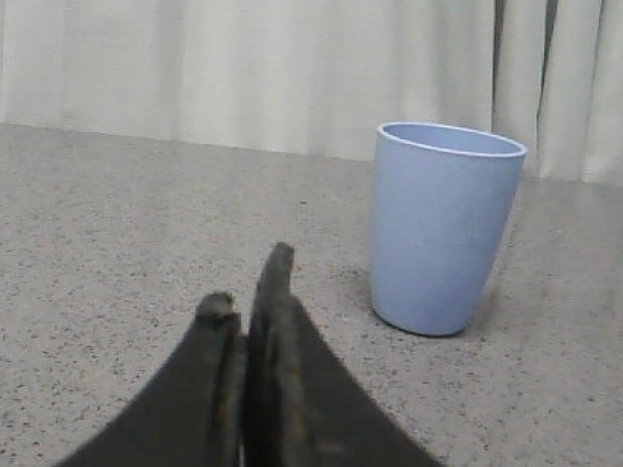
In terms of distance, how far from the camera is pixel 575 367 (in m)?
0.406

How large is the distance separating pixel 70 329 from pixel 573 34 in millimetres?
639

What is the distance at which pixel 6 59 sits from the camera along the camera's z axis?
0.729m

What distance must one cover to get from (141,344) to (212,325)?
0.873 ft

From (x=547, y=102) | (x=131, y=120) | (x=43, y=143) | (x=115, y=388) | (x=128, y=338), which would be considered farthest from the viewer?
(x=547, y=102)

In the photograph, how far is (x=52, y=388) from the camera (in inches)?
12.38

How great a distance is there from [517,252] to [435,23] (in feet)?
0.979

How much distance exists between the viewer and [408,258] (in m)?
0.398

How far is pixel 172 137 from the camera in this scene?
781 mm

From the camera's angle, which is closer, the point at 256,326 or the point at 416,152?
the point at 256,326

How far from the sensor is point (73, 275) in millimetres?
424

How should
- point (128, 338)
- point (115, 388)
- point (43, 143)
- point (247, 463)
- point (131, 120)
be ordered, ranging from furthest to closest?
point (131, 120) > point (43, 143) > point (128, 338) > point (115, 388) > point (247, 463)

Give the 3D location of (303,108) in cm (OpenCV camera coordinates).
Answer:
(-0.8, -13.4, 78.8)

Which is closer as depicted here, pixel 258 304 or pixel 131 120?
pixel 258 304

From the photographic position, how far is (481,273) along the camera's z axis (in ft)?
1.331

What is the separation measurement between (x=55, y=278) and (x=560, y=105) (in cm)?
59.9

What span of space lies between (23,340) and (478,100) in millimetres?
574

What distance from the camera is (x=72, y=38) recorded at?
729 mm

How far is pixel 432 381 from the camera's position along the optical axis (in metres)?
0.370

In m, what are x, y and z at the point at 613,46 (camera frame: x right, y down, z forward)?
(0.320, -0.200, 0.809)

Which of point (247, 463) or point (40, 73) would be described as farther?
point (40, 73)

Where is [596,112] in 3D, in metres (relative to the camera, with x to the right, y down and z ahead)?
(0.310, -0.133, 0.833)

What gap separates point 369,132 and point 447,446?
52.5 centimetres
